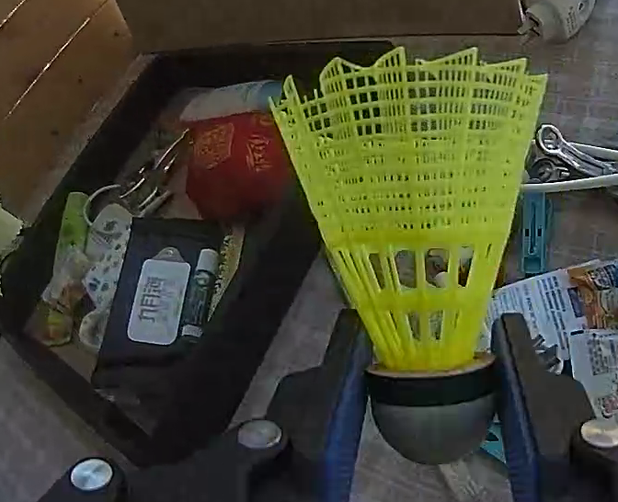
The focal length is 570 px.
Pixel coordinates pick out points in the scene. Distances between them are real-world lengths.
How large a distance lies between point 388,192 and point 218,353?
0.265m

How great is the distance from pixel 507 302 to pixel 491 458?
88 millimetres

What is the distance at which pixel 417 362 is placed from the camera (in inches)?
4.13

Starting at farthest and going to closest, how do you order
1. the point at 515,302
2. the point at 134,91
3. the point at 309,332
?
the point at 134,91
the point at 309,332
the point at 515,302

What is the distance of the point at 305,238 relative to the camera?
15.18 inches

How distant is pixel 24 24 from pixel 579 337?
0.746 meters

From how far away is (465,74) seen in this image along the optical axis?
90 mm

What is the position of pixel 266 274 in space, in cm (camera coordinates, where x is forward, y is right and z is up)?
(36.3, -2.8, -1.5)

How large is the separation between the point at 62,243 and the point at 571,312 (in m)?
0.466

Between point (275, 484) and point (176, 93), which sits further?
point (176, 93)

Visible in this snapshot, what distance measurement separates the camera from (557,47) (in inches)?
15.31

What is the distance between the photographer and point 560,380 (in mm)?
90

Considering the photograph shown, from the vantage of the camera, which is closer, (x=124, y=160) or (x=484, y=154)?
(x=484, y=154)

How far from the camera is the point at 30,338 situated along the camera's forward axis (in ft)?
1.648

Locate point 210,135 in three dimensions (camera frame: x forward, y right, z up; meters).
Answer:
(0.436, -0.080, 0.088)

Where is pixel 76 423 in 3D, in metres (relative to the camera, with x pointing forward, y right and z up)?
(0.433, -0.199, -0.146)

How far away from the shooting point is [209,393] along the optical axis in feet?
1.120

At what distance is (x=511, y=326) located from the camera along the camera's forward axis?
110 mm

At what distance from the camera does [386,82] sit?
9.5 cm

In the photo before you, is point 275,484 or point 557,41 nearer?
point 275,484

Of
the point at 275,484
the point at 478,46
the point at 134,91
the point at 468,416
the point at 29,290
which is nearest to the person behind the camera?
the point at 275,484
